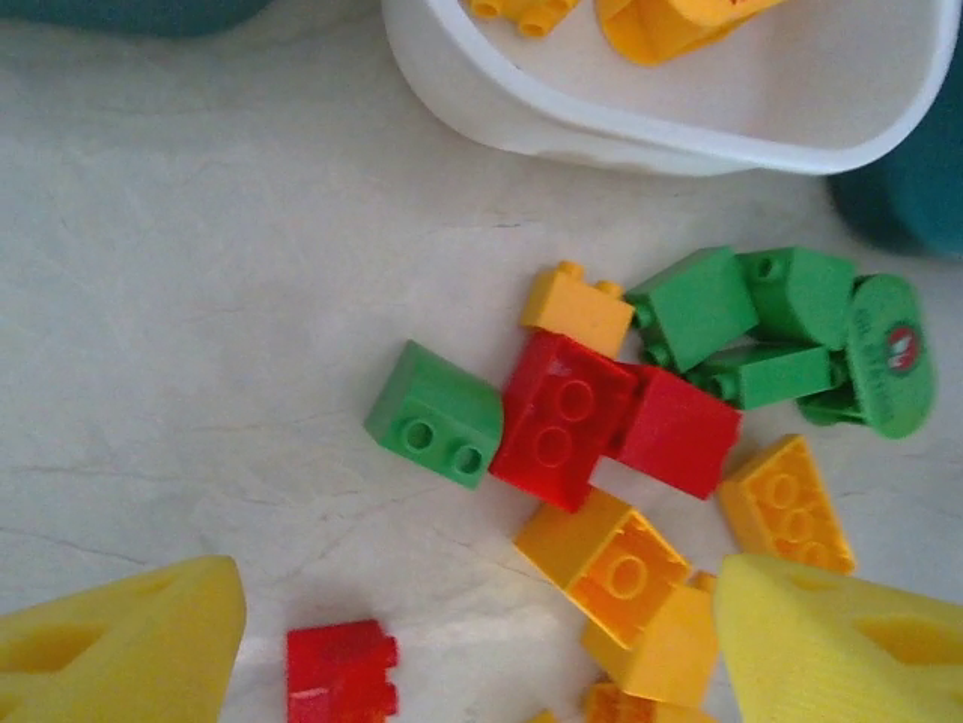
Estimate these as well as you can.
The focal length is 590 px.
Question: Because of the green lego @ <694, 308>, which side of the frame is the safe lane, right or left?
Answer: left

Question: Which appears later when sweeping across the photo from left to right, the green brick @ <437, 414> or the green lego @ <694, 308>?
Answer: the green lego

